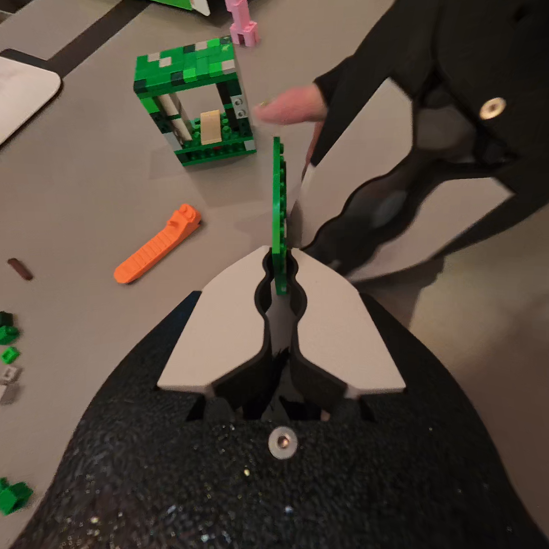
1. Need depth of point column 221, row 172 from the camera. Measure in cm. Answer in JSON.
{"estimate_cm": 20.4}
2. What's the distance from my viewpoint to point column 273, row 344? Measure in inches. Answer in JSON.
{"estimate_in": 6.0}
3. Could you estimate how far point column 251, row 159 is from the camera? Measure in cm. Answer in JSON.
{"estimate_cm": 20.5}
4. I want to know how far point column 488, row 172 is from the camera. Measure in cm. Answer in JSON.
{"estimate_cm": 9.7}
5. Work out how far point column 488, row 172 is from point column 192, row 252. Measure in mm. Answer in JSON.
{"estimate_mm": 169}
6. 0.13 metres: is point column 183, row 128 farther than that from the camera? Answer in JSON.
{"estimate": true}
